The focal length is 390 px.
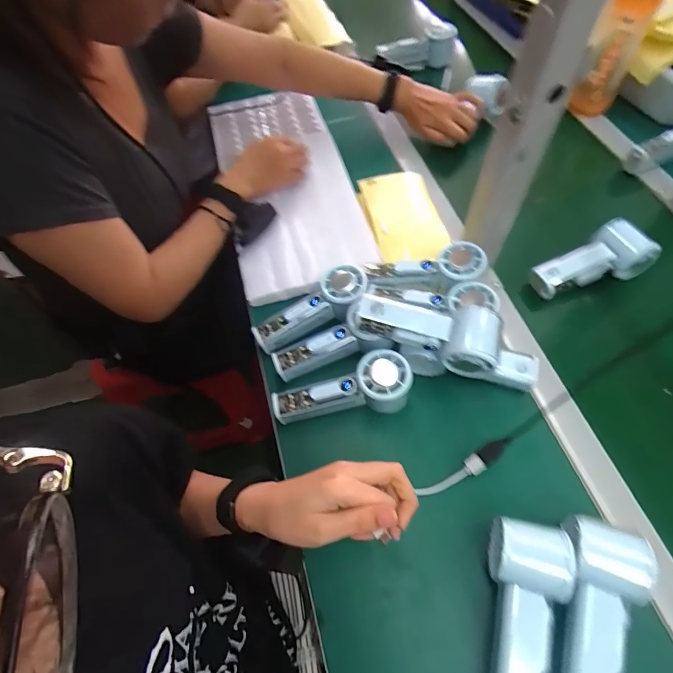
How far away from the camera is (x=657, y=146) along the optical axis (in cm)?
63.4

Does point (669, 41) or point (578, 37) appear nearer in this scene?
point (578, 37)

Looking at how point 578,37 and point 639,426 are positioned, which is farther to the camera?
point 639,426

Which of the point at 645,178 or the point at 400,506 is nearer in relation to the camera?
the point at 400,506

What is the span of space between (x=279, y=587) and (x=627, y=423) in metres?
0.674

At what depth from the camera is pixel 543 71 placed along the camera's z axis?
0.321 metres

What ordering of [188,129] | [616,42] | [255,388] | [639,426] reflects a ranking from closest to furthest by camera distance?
[616,42] < [639,426] < [188,129] < [255,388]

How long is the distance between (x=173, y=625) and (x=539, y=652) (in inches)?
11.38

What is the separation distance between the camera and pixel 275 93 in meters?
0.751

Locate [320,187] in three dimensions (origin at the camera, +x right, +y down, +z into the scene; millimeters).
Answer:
(-31, -286, 761)

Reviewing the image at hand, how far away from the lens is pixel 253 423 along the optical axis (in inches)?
42.85

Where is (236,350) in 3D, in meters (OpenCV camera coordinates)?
(-0.186, 0.027, 0.736)

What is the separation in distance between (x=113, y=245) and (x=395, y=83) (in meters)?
0.540

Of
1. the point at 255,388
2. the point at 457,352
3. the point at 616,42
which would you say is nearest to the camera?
the point at 457,352

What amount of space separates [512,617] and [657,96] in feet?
2.688

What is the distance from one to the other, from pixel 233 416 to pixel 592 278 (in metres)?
0.874

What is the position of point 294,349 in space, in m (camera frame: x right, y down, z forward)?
(-0.050, 0.016, 0.470)

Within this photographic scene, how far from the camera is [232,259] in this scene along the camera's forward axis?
59.4 centimetres

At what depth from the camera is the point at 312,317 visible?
0.491 meters

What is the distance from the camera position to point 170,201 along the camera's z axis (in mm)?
540

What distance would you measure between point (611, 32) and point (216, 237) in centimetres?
71.0

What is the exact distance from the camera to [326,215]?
831 millimetres

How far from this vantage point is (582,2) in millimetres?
288
